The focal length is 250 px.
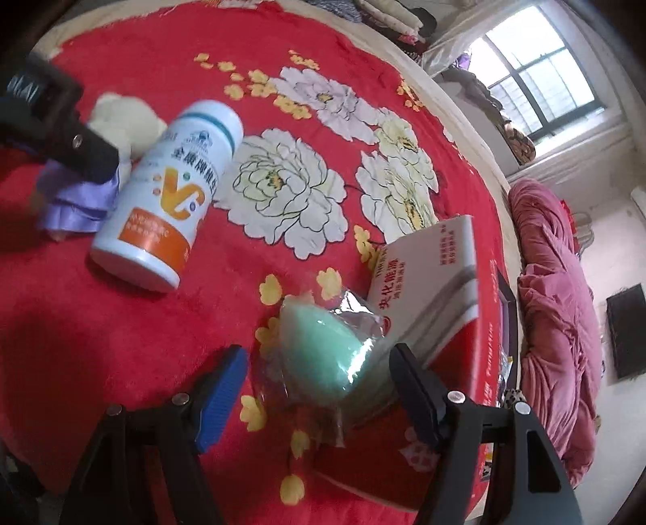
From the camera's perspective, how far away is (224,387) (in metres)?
0.086

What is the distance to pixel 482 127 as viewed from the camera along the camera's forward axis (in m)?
1.924

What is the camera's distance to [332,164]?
20.4cm

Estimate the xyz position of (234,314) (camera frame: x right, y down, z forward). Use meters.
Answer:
(-0.046, 0.017, 0.127)

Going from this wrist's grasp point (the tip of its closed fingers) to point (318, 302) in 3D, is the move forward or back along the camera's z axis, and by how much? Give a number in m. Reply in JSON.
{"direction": "forward", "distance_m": 0.027}

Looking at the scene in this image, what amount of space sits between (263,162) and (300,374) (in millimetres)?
145

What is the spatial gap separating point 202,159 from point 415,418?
0.487 feet

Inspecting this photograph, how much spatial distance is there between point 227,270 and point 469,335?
132 mm

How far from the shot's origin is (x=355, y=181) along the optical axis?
21.5 centimetres

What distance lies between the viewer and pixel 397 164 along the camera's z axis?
0.286 meters

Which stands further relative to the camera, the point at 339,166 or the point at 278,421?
the point at 339,166

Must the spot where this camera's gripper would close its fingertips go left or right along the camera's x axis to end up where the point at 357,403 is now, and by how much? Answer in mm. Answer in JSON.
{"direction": "right", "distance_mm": 18}

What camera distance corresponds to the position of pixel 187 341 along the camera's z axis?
4.18 inches

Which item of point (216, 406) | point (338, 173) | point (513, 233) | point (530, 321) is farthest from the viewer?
point (513, 233)

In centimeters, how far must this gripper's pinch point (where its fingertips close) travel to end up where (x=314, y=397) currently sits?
2.6

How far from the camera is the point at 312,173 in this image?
18.7cm

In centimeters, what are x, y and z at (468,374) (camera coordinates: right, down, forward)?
(6.9, 4.3, 9.5)

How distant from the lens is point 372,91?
33.6 cm

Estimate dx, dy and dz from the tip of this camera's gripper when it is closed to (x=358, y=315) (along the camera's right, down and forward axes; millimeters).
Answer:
(21, -17, 11)

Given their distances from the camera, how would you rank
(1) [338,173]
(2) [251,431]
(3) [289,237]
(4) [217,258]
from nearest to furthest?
1. (2) [251,431]
2. (4) [217,258]
3. (3) [289,237]
4. (1) [338,173]

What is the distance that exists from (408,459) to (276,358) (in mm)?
85

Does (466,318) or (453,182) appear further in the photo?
(453,182)

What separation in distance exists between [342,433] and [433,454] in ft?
0.167

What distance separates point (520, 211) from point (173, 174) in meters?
1.146

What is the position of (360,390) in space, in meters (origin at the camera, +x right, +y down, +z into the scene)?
(0.020, 0.055, 0.117)

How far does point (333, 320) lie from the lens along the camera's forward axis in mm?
127

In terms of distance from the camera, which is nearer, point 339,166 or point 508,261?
point 339,166
